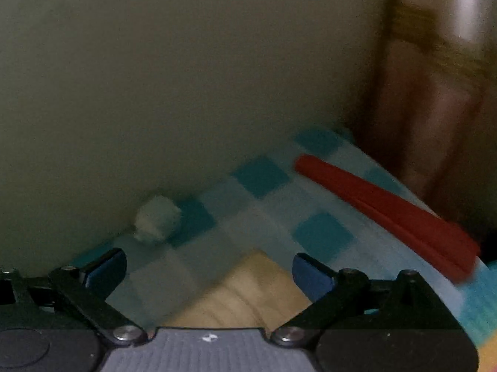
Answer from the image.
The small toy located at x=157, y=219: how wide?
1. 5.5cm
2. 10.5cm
1
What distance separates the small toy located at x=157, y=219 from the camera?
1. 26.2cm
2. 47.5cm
1
